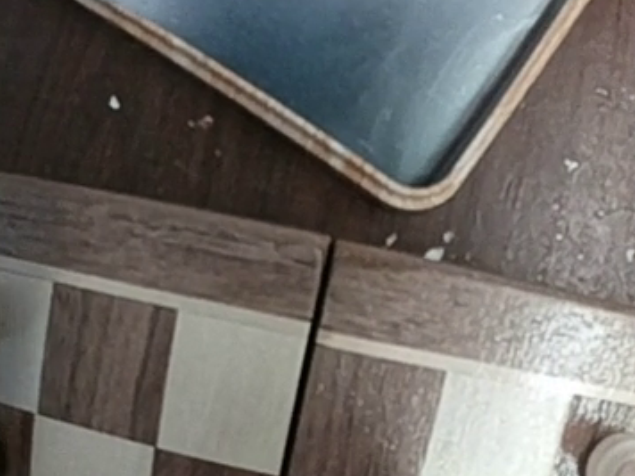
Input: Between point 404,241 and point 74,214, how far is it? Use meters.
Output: 0.078 m.
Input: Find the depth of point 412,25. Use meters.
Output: 0.147 m.
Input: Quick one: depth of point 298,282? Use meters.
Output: 0.121 m.
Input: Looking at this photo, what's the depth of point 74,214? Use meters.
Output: 0.123 m.
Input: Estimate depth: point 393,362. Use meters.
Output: 0.120 m.
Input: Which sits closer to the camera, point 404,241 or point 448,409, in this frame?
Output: Point 448,409.
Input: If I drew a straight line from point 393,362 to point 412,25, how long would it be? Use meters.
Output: 0.085 m.
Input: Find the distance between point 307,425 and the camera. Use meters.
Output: 0.120 m.
